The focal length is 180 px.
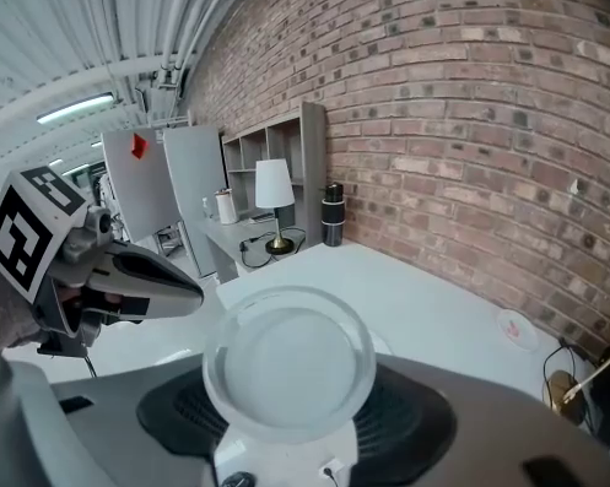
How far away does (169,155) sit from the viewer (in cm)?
125.8

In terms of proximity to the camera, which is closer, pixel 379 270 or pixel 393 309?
pixel 393 309

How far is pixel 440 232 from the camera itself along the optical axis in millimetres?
527

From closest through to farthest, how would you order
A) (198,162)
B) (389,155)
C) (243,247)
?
(389,155) < (243,247) < (198,162)

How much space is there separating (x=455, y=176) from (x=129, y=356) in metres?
1.79

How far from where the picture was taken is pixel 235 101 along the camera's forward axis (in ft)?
4.04

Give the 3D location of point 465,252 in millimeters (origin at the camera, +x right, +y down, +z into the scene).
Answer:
(491, 14, 473)

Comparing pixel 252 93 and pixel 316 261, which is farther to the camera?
pixel 252 93

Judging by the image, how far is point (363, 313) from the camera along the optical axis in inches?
17.35

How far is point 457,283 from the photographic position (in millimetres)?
511

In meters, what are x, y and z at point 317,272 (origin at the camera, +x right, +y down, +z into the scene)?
(0.041, 0.097, 0.609)

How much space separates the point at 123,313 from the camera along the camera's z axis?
0.335ft

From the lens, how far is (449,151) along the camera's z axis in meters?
0.44

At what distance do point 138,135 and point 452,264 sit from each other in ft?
6.35

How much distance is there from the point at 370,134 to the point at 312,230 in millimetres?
457

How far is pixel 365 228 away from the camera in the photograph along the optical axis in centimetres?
75.7

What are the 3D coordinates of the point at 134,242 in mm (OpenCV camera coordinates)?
(-1251, -41, 1067)

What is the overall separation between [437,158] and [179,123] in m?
3.04

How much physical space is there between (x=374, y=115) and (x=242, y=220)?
965mm

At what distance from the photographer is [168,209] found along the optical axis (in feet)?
4.40

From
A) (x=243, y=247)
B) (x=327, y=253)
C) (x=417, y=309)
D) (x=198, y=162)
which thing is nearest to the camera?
(x=417, y=309)

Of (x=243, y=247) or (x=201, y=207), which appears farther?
(x=201, y=207)

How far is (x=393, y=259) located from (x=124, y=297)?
0.74 meters
